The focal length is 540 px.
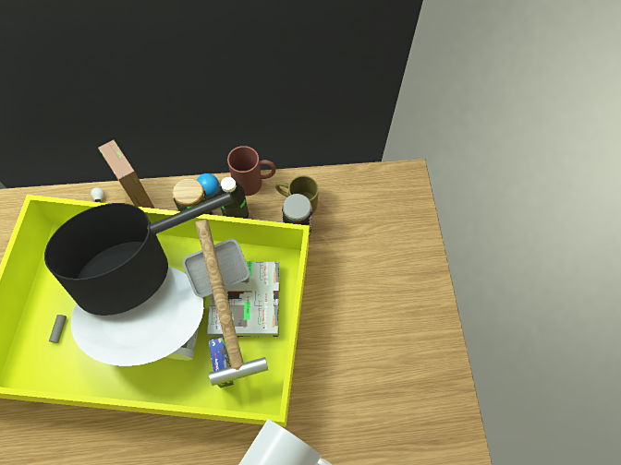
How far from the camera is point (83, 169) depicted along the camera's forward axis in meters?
1.848

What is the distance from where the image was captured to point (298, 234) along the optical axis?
1.172 meters

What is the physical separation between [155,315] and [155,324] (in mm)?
23

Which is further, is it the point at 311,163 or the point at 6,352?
the point at 311,163

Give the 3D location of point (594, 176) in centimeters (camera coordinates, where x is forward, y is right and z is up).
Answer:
(214.5, 117.1, 23.0)

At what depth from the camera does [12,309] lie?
1.143m

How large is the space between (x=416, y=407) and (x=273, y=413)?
0.298 m

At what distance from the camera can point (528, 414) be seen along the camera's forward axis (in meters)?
1.761

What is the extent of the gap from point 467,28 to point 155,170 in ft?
5.160

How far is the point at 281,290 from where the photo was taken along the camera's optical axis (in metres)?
1.210

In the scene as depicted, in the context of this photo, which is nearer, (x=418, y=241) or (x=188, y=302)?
(x=188, y=302)

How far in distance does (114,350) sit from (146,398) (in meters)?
0.143

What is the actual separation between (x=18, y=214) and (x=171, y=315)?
18.91 inches

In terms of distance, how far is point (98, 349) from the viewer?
1031 mm

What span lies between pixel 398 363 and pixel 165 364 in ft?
1.619

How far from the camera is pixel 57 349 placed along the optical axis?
1151mm

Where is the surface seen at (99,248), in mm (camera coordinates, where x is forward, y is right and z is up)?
(1174, -451, -35)

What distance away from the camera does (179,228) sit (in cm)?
121.4

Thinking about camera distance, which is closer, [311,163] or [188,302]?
[188,302]

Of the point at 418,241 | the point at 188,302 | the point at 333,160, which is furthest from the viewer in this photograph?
the point at 333,160

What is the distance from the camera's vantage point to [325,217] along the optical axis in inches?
50.78

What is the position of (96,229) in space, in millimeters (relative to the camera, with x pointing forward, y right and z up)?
(1145, -446, 7)

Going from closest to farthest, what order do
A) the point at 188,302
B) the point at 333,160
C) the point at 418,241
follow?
the point at 188,302, the point at 418,241, the point at 333,160
